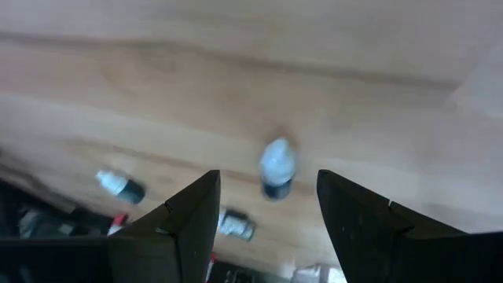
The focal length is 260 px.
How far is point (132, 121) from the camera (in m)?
0.15
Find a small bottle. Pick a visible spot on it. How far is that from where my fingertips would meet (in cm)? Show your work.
Where the fingertips would meet: at (275, 184), depth ≈ 10.9 cm
Small bottle: at (121, 185), depth ≈ 24.1 cm
Ahead = object depth - fingertip depth = 24.1 - 10.9 = 13.2 cm
Right of the fingertips ≈ -13.2 cm
Down from the fingertips ≈ 2.4 cm
Total distance = √(ahead² + right² + down²) = √(13.2² + (-13.2)² + 2.4²) = 18.8 cm
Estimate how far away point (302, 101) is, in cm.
10.5
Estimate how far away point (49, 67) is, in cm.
13.1
